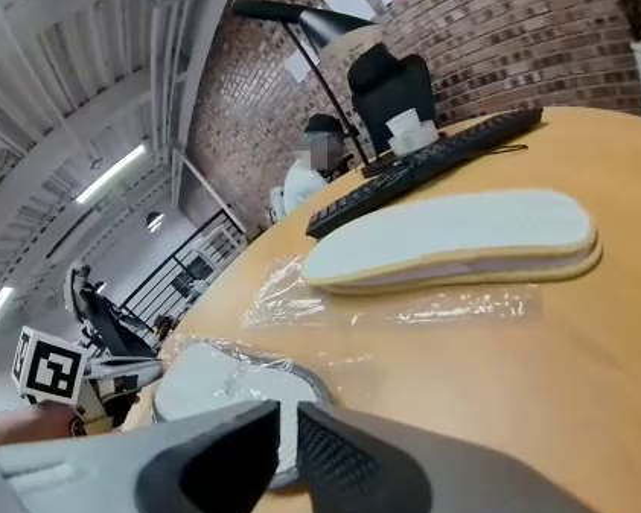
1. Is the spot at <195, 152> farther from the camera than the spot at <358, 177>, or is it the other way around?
The spot at <195, 152>
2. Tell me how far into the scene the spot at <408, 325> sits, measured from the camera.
0.163m
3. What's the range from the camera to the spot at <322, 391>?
0.133m
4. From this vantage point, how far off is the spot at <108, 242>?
3.715m
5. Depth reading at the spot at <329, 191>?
0.688m
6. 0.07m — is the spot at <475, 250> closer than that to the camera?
No
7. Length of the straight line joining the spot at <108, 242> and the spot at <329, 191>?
5.412m
